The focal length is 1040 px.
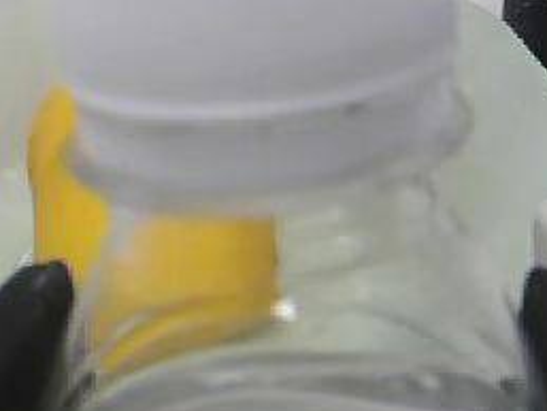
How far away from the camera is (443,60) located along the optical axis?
30.5 cm

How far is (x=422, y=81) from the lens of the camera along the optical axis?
1.004 feet

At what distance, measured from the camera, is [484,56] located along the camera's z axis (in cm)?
28.5

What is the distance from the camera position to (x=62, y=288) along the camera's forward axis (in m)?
0.111

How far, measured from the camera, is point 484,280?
0.237 metres

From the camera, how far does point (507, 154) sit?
10.42 inches

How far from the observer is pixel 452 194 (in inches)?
10.77

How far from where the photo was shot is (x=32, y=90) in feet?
1.071

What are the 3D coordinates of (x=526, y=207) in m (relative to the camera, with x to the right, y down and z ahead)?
(0.058, 0.000, 0.241)

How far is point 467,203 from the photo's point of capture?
0.265 m
